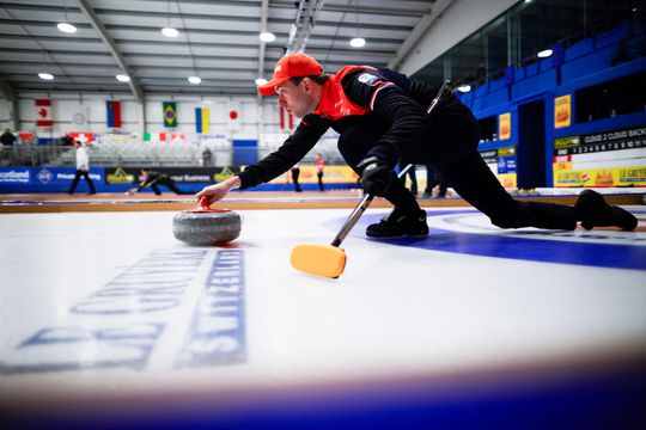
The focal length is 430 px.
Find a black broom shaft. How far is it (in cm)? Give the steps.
Location: (371, 197)
Opposite edges: (335, 245), (450, 81)
Span in pixels = √((450 - 335)² + (245 - 81)²) = 200 px
Real span ≈ 72.1 cm
Distance from the camera = focal length · real span / span in pixels = 430 · 72.1 / 200 = 155.0 cm
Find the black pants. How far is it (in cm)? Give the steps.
Location: (463, 184)
Opposite edges: (339, 139), (576, 225)
Span in pixels = √((576 - 339)² + (225 - 139)²) = 252 px
Real span ≈ 128.5 cm
Distance from the camera = focal length · real span / span in pixels = 430 · 128.5 / 252 = 219.3 cm
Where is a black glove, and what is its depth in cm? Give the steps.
Location: (375, 176)
Opposite edges: (367, 158), (383, 195)
Span in pixels = √((383 - 367)² + (195 - 158)²) = 40 px
Real span ≈ 13.4 cm
Distance from the camera = focal length · real span / span in pixels = 430 · 13.4 / 40 = 144.1 cm
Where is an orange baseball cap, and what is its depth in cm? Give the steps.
Location: (291, 71)
Opposite edges: (258, 87), (314, 59)
Span in pixels = √((314 - 258)² + (87 - 59)²) = 63 px
Real span ≈ 26.4 cm
Distance from the camera = focal length · real span / span in pixels = 430 · 26.4 / 63 = 180.2 cm
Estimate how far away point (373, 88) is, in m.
1.750
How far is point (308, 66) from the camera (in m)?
1.867
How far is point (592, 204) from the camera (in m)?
2.204
